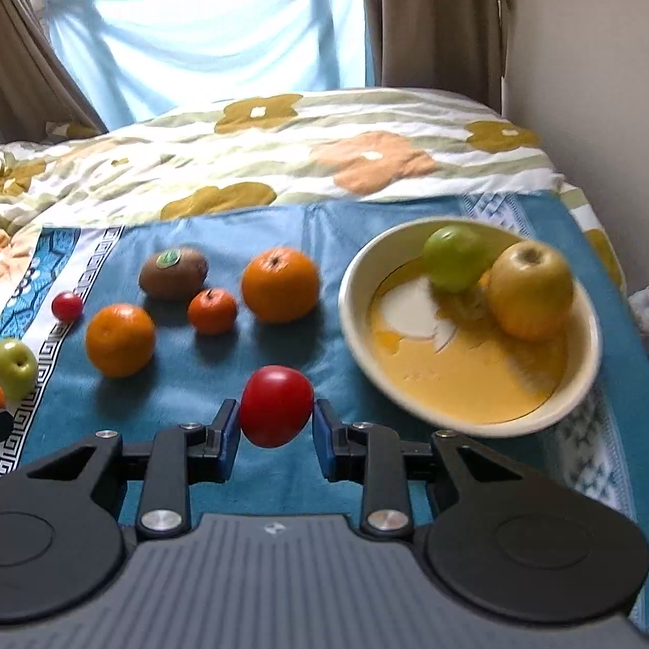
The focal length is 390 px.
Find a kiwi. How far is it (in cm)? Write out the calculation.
Location: (171, 273)
Edge pixels: (172, 300), (174, 249)
Size in the image = √((174 − 172)² + (300 − 249)²) = 51 px
Physical size ≈ 4.6 cm
Distance from the camera = focal length × physical size ÷ size in the image = 390 × 4.6 ÷ 51 = 35.2 cm
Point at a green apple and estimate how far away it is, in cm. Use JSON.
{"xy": [11, 364], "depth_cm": 27.4}
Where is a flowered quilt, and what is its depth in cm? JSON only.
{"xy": [381, 145], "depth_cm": 85.8}
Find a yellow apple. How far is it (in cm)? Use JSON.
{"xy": [530, 292], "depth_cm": 22.0}
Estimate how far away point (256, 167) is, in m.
0.856
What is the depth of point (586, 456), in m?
0.187
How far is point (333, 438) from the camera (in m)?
0.103
